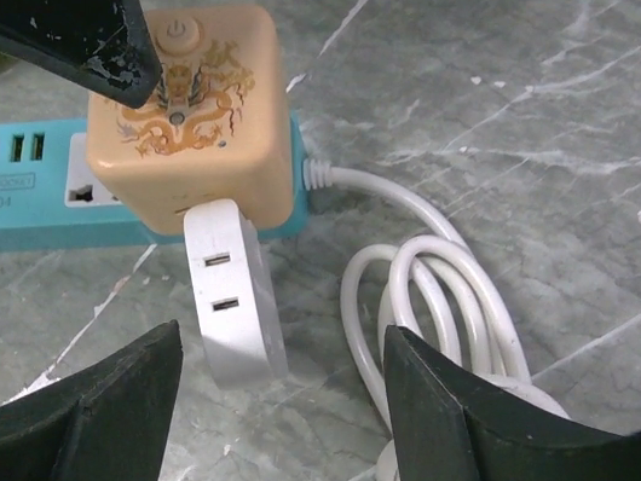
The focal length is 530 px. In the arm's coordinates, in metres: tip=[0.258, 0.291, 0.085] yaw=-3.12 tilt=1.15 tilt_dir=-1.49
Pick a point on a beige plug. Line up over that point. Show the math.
Beige plug: at (192, 150)
Where the gripper would land: (287, 341)
Offset right in the picture ≈ -0.023 m
Offset up in the picture ≈ 0.050 m
Picture right, in the arm's axes = (cos(yaw), sin(yaw)) = (cos(-3.12), sin(-3.12)) = (-1.000, -0.022)
Picture up, in the arm's axes = (-sin(yaw), cos(yaw)) = (0.022, -1.000)
Move = offset right × picture right + offset up × picture up = -0.023 × (-1.000, -0.022) + 0.050 × (0.022, -1.000) = (0.024, -0.049) m
New position = tip + move = (0.258, 0.291) + (0.024, -0.049) = (0.282, 0.242) m
Distance to move = √(0.024² + (-0.049)²) = 0.055 m
Already lined up (within 0.02 m)? 0.055 ≥ 0.02, so no
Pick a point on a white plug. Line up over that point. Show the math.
White plug: at (231, 279)
Where the gripper would land: (287, 341)
Offset right in the picture ≈ -0.013 m
Offset up in the picture ≈ 0.014 m
Picture right, in the arm's axes = (cos(yaw), sin(yaw)) = (cos(-3.12), sin(-3.12)) = (-1.000, -0.022)
Picture up, in the arm's axes = (-sin(yaw), cos(yaw)) = (0.022, -1.000)
Move = offset right × picture right + offset up × picture up = -0.013 × (-1.000, -0.022) + 0.014 × (0.022, -1.000) = (0.013, -0.014) m
New position = tip + move = (0.258, 0.291) + (0.013, -0.014) = (0.271, 0.277) m
Distance to move = √(0.013² + (-0.014)²) = 0.019 m
Already lined up (within 0.02 m)? 0.019 < 0.02, so yes
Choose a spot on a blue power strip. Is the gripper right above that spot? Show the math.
Blue power strip: at (0, 208)
Where the gripper would land: (287, 341)
Offset right in the picture ≈ -0.128 m
Offset up in the picture ≈ 0.061 m
Picture right, in the arm's axes = (cos(yaw), sin(yaw)) = (cos(-3.12), sin(-3.12)) = (-1.000, -0.022)
Picture up, in the arm's axes = (-sin(yaw), cos(yaw)) = (0.022, -1.000)
Move = offset right × picture right + offset up × picture up = -0.128 × (-1.000, -0.022) + 0.061 × (0.022, -1.000) = (0.129, -0.058) m
New position = tip + move = (0.258, 0.291) + (0.129, -0.058) = (0.387, 0.233) m
Distance to move = √(0.129² + (-0.058)²) = 0.141 m
Lined up (within 0.02 m)? 0.141 ≥ 0.02, so no
